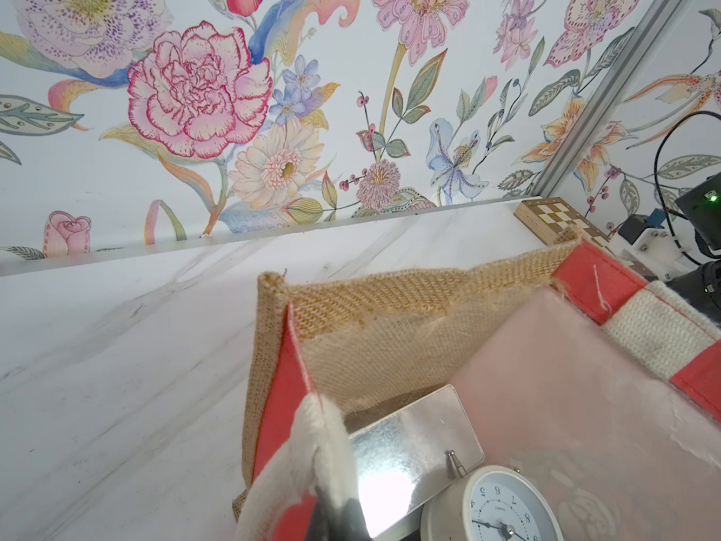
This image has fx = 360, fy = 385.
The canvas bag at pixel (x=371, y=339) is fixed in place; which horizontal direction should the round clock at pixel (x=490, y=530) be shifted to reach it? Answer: left
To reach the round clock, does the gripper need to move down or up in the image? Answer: down
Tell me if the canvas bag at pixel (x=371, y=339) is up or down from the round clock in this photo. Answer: up
